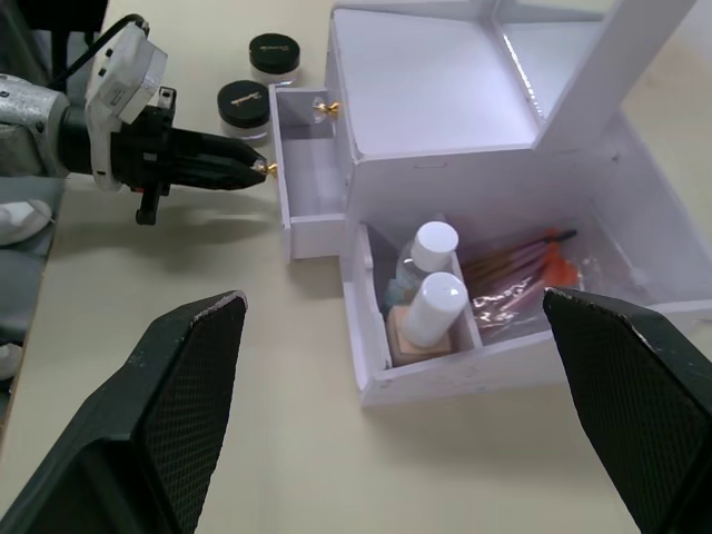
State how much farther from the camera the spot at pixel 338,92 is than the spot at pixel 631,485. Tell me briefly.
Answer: Around 0.235 m, I think.
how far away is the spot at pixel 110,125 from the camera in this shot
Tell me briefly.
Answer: Approximately 0.278 m.
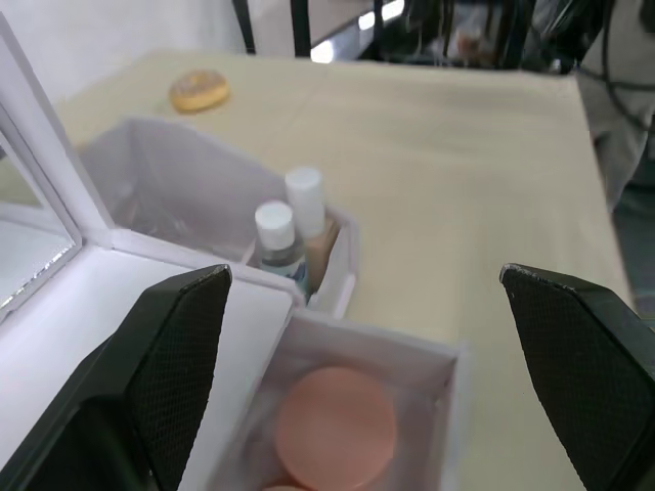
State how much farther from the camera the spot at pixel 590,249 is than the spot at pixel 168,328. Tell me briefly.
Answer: Around 0.298 m, I think.
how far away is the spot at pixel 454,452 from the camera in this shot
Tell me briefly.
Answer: Approximately 0.152 m.
